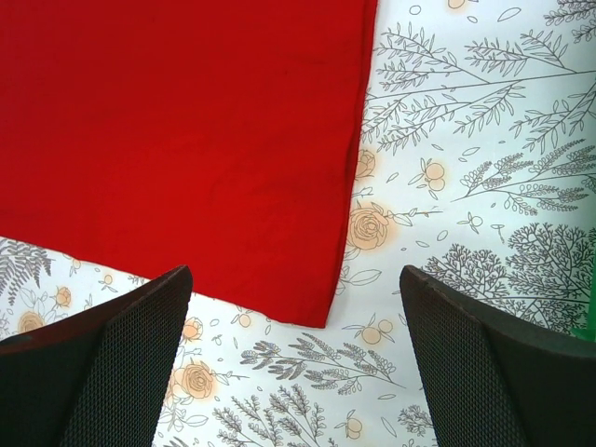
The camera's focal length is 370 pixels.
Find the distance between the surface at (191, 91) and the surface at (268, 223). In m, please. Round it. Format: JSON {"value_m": 0.12}
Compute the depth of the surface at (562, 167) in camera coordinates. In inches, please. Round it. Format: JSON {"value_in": 7}
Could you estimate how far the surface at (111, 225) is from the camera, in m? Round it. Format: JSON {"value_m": 0.30}
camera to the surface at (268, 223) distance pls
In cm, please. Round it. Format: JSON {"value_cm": 25}
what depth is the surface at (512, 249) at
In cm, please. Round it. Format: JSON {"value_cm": 20}
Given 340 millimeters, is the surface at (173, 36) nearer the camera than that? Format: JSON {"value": true}
